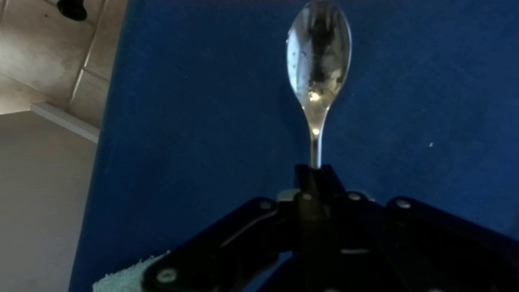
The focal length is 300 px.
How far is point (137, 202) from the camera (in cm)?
21.9
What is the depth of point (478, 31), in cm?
18.0
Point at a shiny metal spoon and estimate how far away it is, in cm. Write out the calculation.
Position in the image: (318, 53)
Opposite edges: (290, 84), (344, 84)
Size in pixels = 344 - 290 = 54 px
Physical size ≈ 2.8 cm
Depth = focal length * physical size / size in pixels = 300 * 2.8 / 54 = 15.6 cm
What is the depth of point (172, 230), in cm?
22.2
